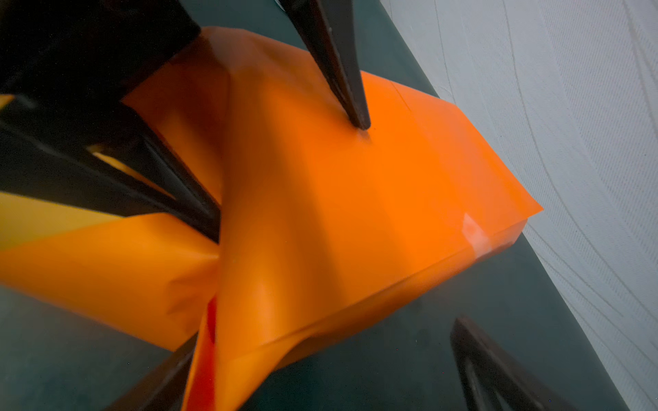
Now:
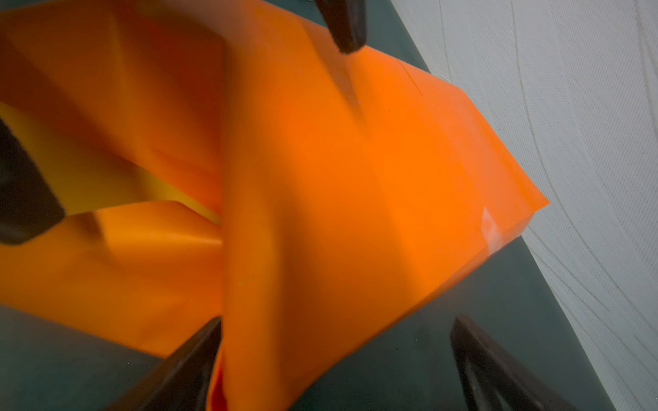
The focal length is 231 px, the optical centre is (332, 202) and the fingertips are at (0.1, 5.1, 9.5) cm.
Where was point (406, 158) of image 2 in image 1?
[398, 169]
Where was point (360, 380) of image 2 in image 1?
[360, 377]
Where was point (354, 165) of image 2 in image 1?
[350, 179]
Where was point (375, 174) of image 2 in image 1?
[369, 185]
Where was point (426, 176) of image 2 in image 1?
[418, 185]
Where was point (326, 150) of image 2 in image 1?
[324, 166]
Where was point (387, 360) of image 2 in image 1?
[388, 361]
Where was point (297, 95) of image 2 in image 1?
[298, 120]
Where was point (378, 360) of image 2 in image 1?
[379, 358]
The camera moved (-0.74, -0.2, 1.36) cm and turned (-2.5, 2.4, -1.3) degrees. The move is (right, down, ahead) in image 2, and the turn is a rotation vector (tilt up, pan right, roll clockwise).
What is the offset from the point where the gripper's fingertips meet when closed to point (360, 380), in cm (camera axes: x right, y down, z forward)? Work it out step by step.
Same point in image 1: (360, 377)
Lens distortion: small
Without the rotation = (360, 377) rotated by (2.5, -2.4, 1.3) degrees = (346, 361)
Disparity in y = 361 - 380 = -19 px
Pixels from centre = 361 - 202 = 159 px
Depth = (focal length * move down - pixels from centre * move ahead) / disparity = (231 * (-0.2) - 159 * 1.36) / (-19) = (-46.2 - 216.24) / (-19) = -262.44 / (-19) = 13.8 cm
Right of the camera: about 1.6 cm
Down from the camera: about 10.0 cm
Offset = (right, down, depth) - fingertips = (1.6, 10.0, 13.8) - (0.1, 5.1, 9.5) = (1.5, 4.9, 4.3) cm
Between the fingers? no
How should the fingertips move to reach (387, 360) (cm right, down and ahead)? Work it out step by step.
Same point in image 1: (388, 361)
Lens distortion: small
Without the rotation = (388, 361) rotated by (2.5, -2.4, 1.3) degrees = (373, 346)
Disparity in x = 373 - 387 = -14 px
Pixels from centre = 373 - 332 = 41 px
Depth = (focal length * move right - pixels from centre * move ahead) / disparity = (231 * (-0.74) - 41 * 1.36) / (-14) = (-170.94 - 55.76) / (-14) = -226.7 / (-14) = 16.2 cm
Right of the camera: about 3.8 cm
Down from the camera: about 10.4 cm
Offset = (right, down, depth) - fingertips = (3.8, 10.4, 16.2) - (0.1, 5.1, 9.5) = (3.7, 5.3, 6.7) cm
Between the fingers? no
